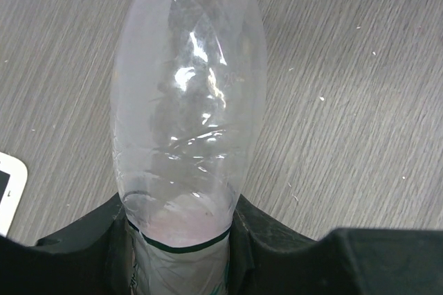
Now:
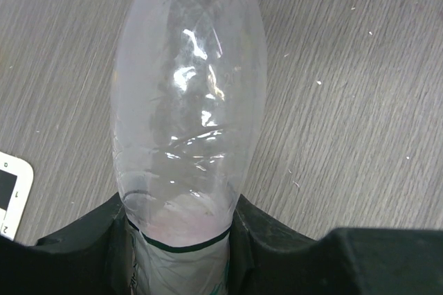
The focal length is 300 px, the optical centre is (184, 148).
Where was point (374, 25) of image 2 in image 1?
[378, 46]
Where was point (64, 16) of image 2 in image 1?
[65, 13]
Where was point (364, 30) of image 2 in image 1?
[368, 50]
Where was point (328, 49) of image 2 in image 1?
[332, 66]
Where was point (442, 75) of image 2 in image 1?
[440, 100]
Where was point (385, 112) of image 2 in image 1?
[384, 132]
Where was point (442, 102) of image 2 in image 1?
[439, 125]
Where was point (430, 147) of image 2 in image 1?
[425, 169]
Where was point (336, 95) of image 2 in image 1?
[338, 112]
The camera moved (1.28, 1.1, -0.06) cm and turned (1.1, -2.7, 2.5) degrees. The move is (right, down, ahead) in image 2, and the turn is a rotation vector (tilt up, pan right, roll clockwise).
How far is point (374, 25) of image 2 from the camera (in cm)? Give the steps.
Match in image 1: (378, 46)
Lens distortion: small
Corrected for the turn = (378, 46) rotated by (-1.1, 2.7, -2.5) degrees = (393, 40)
Shift in x = 393 - 374 = 19 px
Pixels from centre = 393 - 184 = 209 px
Depth = (focal length · move right - pixels from centre · move ahead) / shift = (300 · 1.28 - 209 · (-0.06)) / 19 = (384 - (-12.54)) / 19 = 396.54 / 19 = 20.9 cm
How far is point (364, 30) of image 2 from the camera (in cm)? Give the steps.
Match in image 1: (368, 50)
Lens distortion: small
Corrected for the turn = (368, 50) rotated by (-1.1, 2.7, -2.5) degrees = (382, 45)
Shift in x = 382 - 364 = 18 px
Pixels from centre = 382 - 184 = 198 px
Depth = (focal length · move right - pixels from centre · move ahead) / shift = (300 · 1.28 - 198 · (-0.06)) / 18 = (384 - (-11.88)) / 18 = 395.88 / 18 = 22.0 cm
